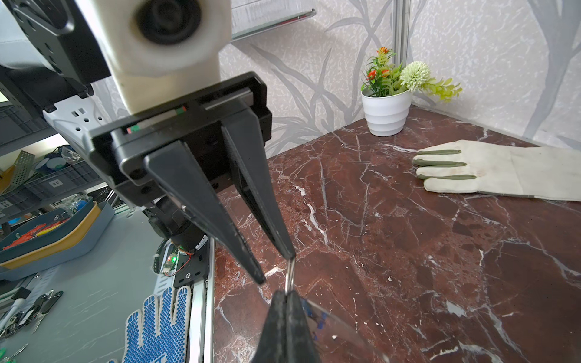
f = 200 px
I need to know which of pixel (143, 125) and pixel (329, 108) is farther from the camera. pixel (329, 108)
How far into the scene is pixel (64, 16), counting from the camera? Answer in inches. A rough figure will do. 6 inches
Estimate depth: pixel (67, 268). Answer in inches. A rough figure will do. 22 inches
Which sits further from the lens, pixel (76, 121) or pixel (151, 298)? pixel (151, 298)
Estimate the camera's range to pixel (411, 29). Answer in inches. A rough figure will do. 25 inches
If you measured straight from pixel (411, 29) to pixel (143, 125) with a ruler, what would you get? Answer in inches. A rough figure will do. 32 inches
